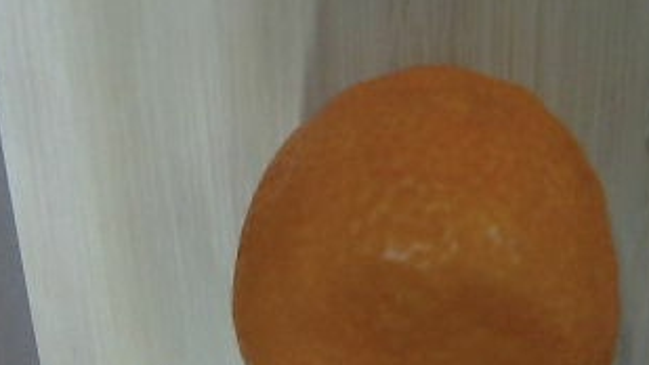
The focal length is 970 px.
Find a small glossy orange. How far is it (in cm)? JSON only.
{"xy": [427, 273], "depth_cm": 13.0}
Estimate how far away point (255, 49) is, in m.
0.177
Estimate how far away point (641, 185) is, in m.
0.184
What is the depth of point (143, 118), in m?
0.184
